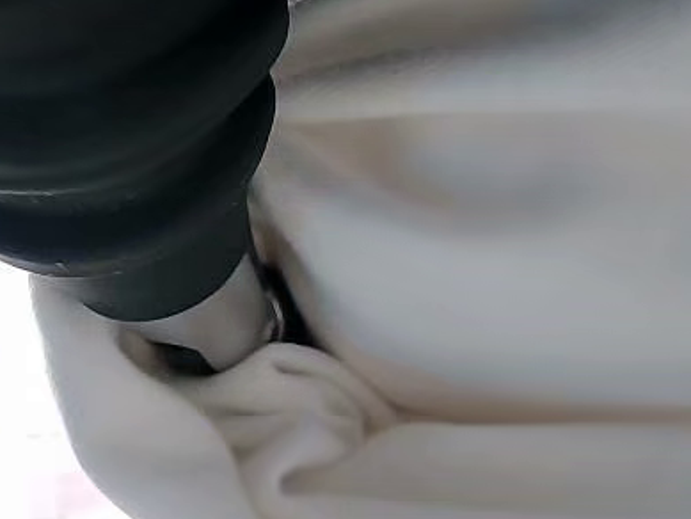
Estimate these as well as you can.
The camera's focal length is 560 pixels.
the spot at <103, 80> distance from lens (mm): 53
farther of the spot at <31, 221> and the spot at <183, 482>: spot at <183, 482>
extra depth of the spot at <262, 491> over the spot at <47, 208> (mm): 26
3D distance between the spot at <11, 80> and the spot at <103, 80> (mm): 8
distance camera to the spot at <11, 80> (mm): 50
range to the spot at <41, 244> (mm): 62
